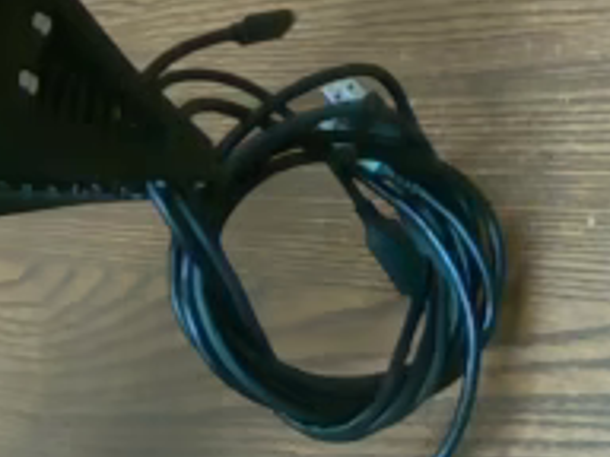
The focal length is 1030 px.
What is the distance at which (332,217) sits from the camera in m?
0.437

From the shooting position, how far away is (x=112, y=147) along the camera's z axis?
27.3 cm

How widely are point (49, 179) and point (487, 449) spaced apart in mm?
187

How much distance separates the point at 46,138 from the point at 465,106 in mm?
199

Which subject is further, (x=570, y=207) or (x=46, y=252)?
(x=46, y=252)

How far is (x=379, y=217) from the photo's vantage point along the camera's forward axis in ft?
1.118

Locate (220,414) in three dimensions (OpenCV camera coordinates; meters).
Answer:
(-0.037, 0.082, 0.449)

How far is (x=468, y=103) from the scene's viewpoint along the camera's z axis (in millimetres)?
407

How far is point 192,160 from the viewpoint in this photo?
0.292m

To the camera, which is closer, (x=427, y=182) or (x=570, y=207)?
(x=427, y=182)

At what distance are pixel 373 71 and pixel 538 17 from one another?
0.066 m

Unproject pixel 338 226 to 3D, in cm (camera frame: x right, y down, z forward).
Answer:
(1.4, 0.0, 43.5)

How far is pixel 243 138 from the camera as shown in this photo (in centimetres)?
32.4

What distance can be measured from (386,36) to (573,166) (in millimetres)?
113

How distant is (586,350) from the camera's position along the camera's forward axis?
349 mm

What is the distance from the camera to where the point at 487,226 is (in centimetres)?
34.8
